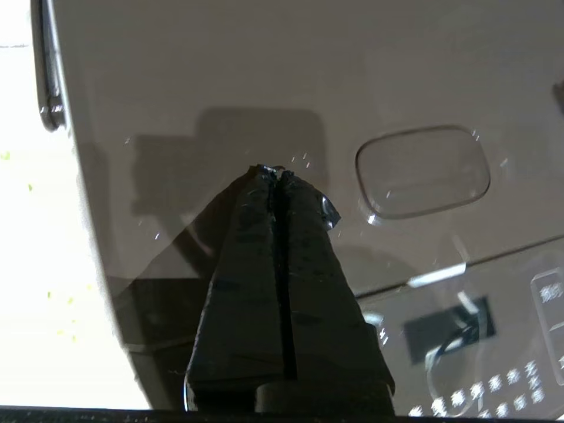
Q: Estimate the oval release button's real width, not how big it looks in the image. [millimeters] Number only.
A: 39
